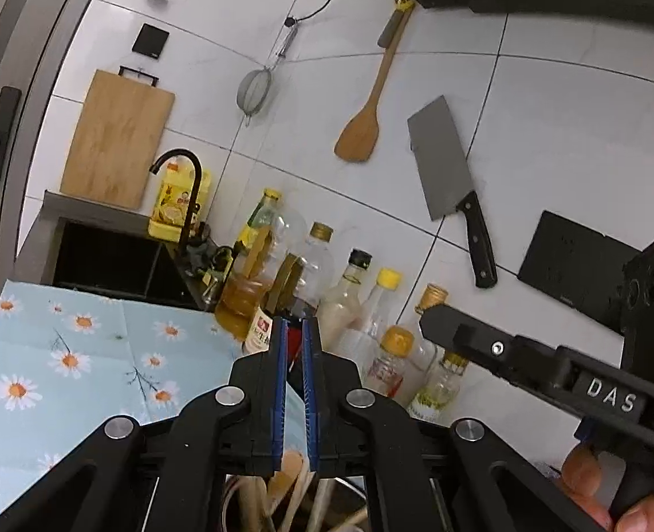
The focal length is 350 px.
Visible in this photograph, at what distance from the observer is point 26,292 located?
0.422m

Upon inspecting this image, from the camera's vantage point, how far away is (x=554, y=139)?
1.183 ft

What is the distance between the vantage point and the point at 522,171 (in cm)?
39.4

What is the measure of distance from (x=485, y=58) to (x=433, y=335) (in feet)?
1.608

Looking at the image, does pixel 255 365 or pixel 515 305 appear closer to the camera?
pixel 255 365

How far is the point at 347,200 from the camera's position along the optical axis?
2.059 ft

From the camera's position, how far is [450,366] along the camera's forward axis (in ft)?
1.256

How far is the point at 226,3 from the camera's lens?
0.821 meters

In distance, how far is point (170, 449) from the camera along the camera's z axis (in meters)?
0.061

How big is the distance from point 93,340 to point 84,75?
75.5 cm

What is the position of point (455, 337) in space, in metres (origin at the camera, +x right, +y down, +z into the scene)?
(0.058, 0.033, 0.151)

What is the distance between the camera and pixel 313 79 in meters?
0.770

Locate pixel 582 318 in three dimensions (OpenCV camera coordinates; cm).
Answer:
(28.8, 6.4, 32.0)

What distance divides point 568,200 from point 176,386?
0.554m

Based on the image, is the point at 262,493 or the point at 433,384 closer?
the point at 262,493

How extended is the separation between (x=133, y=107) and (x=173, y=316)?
62.5 centimetres

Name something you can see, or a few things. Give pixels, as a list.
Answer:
- utensil pot (231,529)

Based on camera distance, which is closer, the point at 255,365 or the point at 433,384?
the point at 255,365
